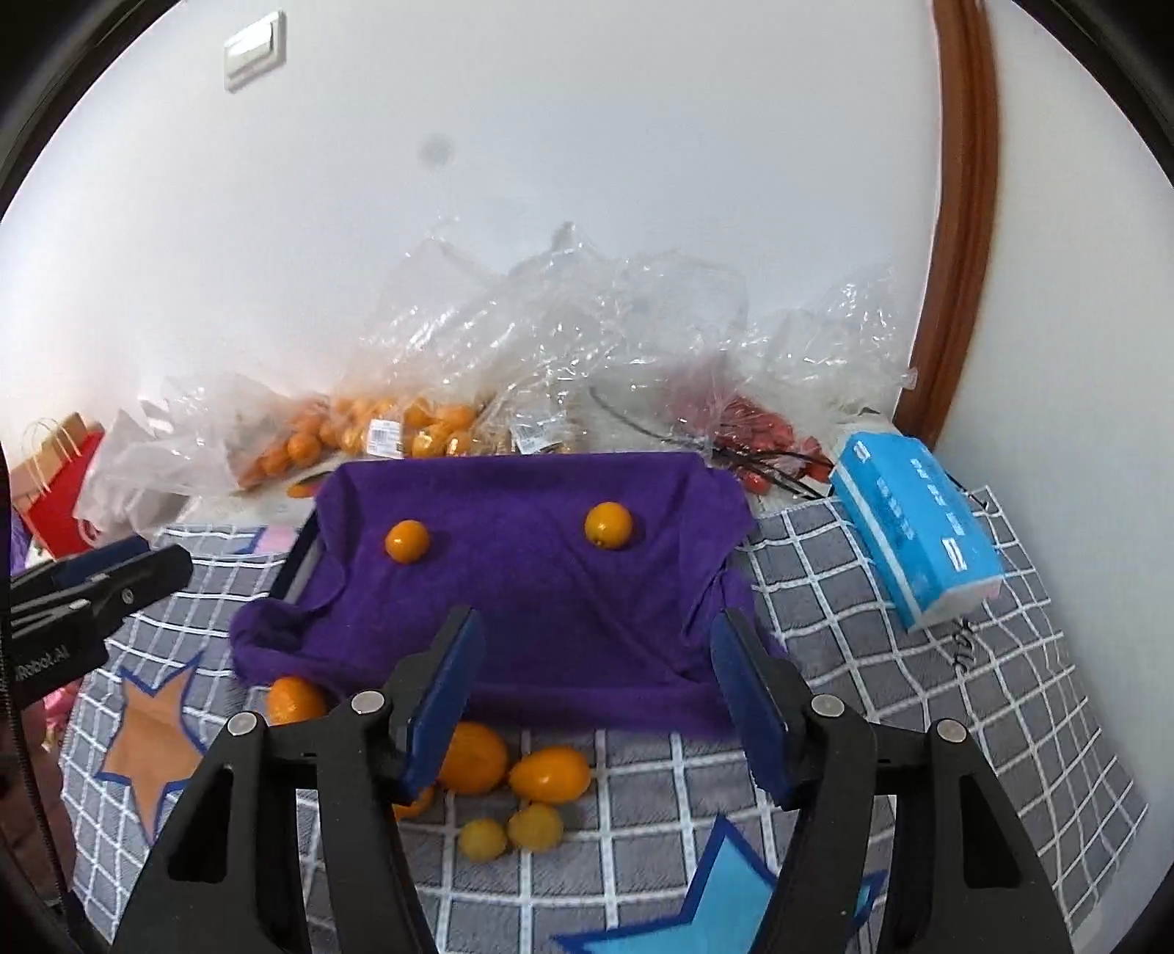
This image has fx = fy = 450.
As the camera sees it, getting the small orange fruit near 609,521 to the grey checked cloth near 625,862 takes a move of 0 inches right, 7 inches down and 6 inches back.
Camera depth of the purple towel near 596,637 relative to the grey checked cloth near 625,862: farther.
To reach the yellow-green fruit near 536,829, the blue tissue pack would have to move horizontally in the image, toward the left.
Taking the blue tissue pack as reference, the purple towel near 596,637 appears on the left side in the photo.
In image terms, the vertical direction the blue tissue pack must move to reach the grey checked cloth near 625,862 is down.
The answer for where the yellow-green fruit near 536,829 is vertically in the image relative to the purple towel near 596,637 is down.
Pushing the yellow-green fruit near 536,829 to the small orange fruit near 609,521 moves it, in depth from the camera, farther
